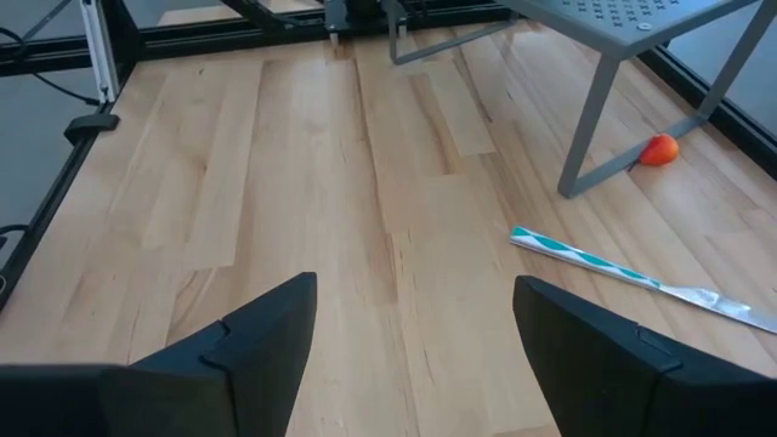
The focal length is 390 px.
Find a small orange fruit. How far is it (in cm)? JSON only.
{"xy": [659, 148], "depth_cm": 39.1}
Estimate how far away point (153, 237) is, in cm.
37.7
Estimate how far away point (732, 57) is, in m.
0.402
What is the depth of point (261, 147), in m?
0.456
